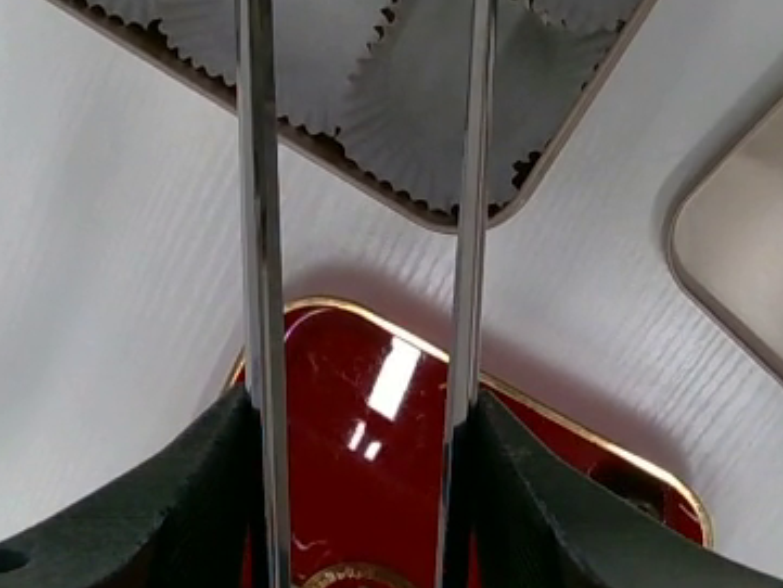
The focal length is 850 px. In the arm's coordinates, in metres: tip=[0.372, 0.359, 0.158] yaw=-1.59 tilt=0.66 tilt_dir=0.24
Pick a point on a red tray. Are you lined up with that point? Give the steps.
Red tray: pixel (365, 385)
Spot straight below the gripper: (446, 260)
Offset right in the image ≈ -0.027 m
Offset up in the image ≈ -0.045 m
Image right, in the arm's axes = (cos(yaw), sin(yaw)) = (cos(-1.59), sin(-1.59)) = (-0.019, -1.000)
Image up, in the arm's axes = (-sin(yaw), cos(yaw)) = (1.000, -0.019)
Move = offset right * image right + offset up * image up = -0.027 * (-0.019, -1.000) + (-0.045) * (1.000, -0.019) = (-0.044, 0.028) m
Target = tip + move = (0.372, 0.359) + (-0.044, 0.028) = (0.328, 0.387) m
Length of the move = sqrt((-0.044)^2 + 0.028^2) = 0.052 m
Lined up (within 0.02 m)? 0.052 >= 0.02, so no
